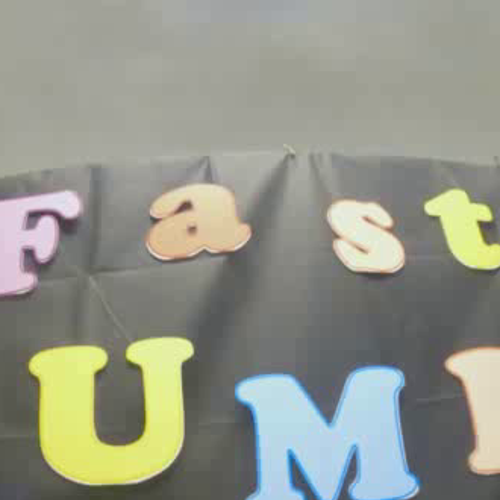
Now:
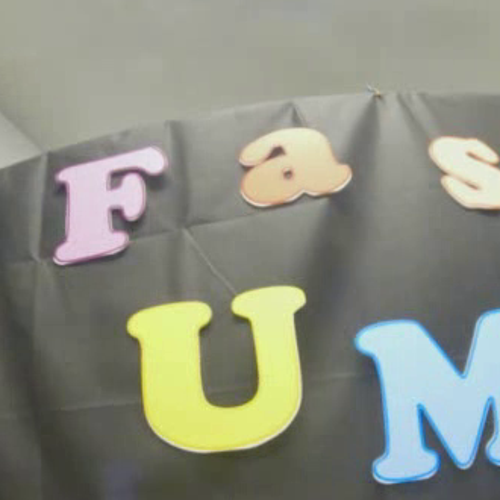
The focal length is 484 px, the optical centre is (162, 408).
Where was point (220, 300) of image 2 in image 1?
[116, 347]
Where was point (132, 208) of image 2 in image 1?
[44, 250]
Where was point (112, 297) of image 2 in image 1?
[17, 335]
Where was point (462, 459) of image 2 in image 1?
[327, 498]
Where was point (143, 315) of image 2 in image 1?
[44, 356]
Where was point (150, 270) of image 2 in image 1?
[55, 312]
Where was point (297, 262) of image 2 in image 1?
[190, 315]
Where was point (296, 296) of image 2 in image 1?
[185, 347]
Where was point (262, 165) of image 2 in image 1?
[170, 219]
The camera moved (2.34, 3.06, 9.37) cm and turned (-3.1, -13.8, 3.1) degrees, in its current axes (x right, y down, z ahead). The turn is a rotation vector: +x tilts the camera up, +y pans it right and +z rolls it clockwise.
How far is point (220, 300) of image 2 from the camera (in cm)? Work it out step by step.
Same point in image 1: (116, 347)
Lens distortion: too large to triangulate
Depth by eye ≈ 93.8 cm
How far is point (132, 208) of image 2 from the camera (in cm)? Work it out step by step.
Same point in image 1: (44, 250)
Lens distortion: too large to triangulate
Depth by eye ≈ 105.6 cm
